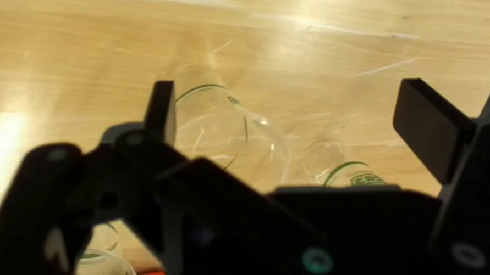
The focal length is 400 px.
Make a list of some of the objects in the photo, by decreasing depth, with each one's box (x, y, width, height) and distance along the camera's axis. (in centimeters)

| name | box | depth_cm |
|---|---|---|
| clear glass cup | [291, 115, 95, 72] | 43.7 |
| clear glass cup | [174, 65, 116, 126] | 37.9 |

